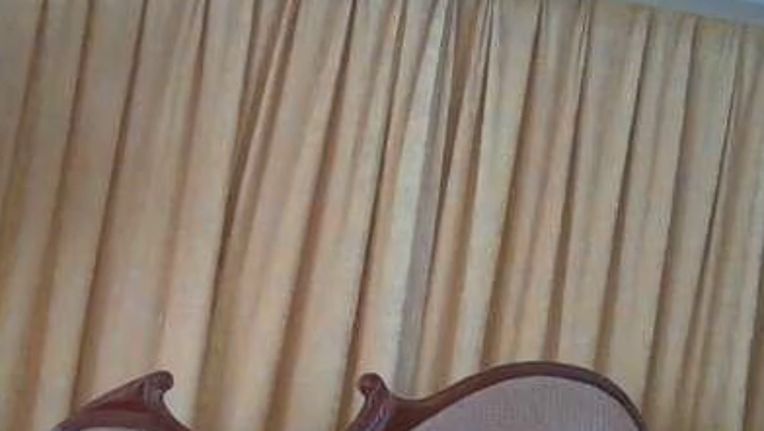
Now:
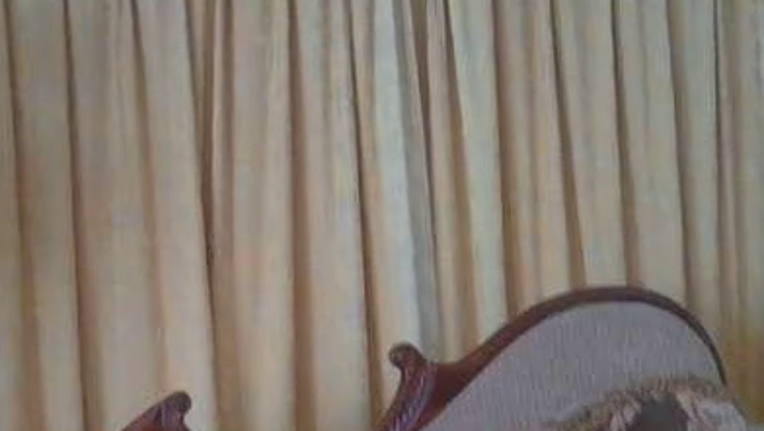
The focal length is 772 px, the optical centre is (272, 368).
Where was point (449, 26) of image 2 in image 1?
[482, 103]
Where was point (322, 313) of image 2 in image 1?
[311, 333]
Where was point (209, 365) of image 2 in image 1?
[198, 357]
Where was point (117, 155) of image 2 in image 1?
[160, 151]
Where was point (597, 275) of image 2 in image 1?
[567, 356]
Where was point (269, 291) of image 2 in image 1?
[268, 303]
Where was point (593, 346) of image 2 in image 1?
[539, 413]
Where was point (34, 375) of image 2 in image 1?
[39, 330]
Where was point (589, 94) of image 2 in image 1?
[596, 192]
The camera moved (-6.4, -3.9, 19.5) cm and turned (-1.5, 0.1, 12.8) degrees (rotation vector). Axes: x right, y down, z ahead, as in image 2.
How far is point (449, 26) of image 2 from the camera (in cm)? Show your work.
Same point in image 1: (482, 103)
Lens distortion: small
With the camera's turn undone = (482, 103) rotated by (1.5, -0.1, -12.8) degrees = (416, 40)
Disparity in x = 416 - 449 = -33 px
Pixels from centre = 416 - 272 = 144 px
Depth = (focal length * move right - pixels from centre * move ahead) / disparity = (772 * (-6.4) - 144 * 19.5) / (-33) = (-4940.8 - 2808) / (-33) = -7748.8 / (-33) = 234.8 cm
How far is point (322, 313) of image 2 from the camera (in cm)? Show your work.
Same point in image 1: (311, 333)
Lens distortion: small
With the camera's turn undone = (311, 333) rotated by (1.5, -0.1, -12.8) degrees = (299, 305)
Disparity in x = 299 - 322 = -23 px
Pixels from centre = 299 - 272 = 27 px
Depth = (focal length * move right - pixels from centre * move ahead) / disparity = (772 * (-6.4) - 27 * 19.5) / (-23) = (-4940.8 - 526.5) / (-23) = -5467.3 / (-23) = 237.7 cm
